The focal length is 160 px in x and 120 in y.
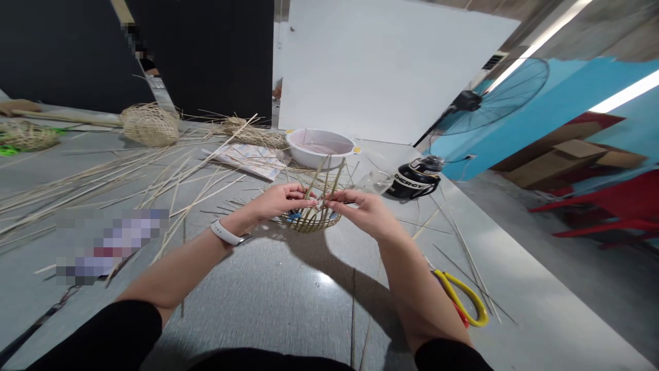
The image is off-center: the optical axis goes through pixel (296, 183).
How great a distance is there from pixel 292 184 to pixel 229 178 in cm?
31.5

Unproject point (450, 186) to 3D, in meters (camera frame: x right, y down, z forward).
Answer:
(0.644, 0.014, 0.675)

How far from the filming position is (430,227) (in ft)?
1.572

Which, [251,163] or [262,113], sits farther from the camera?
[262,113]

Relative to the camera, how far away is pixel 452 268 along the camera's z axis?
15.32 inches

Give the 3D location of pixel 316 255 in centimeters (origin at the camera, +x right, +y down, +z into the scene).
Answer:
(4.5, 21.1, 35.9)

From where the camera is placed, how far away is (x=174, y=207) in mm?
412

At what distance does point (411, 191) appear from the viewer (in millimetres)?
544

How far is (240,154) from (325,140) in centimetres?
37.0

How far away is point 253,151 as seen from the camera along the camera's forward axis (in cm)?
67.4

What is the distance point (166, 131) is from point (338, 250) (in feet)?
2.448

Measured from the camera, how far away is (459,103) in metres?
1.471

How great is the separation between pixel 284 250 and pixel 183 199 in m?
0.323

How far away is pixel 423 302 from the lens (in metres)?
0.224

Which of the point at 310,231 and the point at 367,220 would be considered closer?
the point at 367,220

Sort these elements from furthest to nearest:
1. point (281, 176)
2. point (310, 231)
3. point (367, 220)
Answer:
point (281, 176) → point (310, 231) → point (367, 220)

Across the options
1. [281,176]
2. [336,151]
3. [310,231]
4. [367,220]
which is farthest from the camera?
[336,151]

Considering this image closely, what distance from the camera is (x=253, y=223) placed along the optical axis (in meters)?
0.255

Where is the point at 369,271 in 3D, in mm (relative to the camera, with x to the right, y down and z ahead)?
(157, 248, 346)

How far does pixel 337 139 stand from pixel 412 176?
330mm

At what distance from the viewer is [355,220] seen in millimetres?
237

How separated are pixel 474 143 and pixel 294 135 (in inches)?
94.87
